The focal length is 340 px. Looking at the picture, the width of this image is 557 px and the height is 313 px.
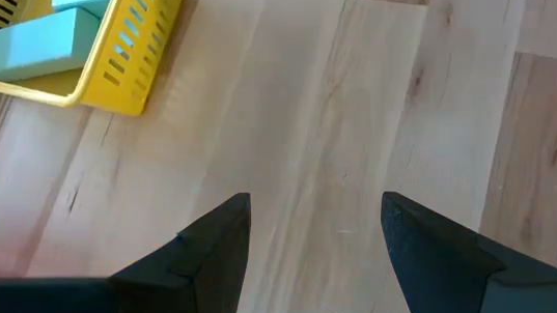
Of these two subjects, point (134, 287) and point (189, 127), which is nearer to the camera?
point (134, 287)

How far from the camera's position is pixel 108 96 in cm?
16.6

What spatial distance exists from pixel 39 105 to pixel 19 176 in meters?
0.05

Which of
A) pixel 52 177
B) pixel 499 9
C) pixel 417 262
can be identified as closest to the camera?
pixel 417 262

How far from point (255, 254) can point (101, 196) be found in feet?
0.33

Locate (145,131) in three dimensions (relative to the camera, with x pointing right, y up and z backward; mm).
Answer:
(-77, 15, -198)

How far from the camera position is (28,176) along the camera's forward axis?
214 mm

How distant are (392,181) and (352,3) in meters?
0.10

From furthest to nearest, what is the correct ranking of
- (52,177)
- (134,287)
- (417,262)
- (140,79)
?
(52,177), (140,79), (417,262), (134,287)

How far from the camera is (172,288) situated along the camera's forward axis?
0.05 metres

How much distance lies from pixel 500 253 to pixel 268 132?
128 millimetres

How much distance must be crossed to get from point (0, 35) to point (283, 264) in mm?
223

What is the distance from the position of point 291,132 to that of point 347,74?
4.2cm

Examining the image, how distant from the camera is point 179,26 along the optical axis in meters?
0.21

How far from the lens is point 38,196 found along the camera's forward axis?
208mm

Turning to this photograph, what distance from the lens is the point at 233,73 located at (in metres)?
0.19

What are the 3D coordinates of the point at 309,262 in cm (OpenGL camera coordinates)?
(1.5, -5.0, -15.9)

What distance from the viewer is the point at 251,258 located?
166mm

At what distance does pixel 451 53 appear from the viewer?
0.16 metres

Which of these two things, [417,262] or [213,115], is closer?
[417,262]

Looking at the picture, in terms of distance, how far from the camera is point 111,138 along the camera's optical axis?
204 mm

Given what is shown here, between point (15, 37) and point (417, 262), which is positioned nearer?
point (417, 262)

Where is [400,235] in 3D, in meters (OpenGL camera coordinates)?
(0.033, -0.022, -0.090)
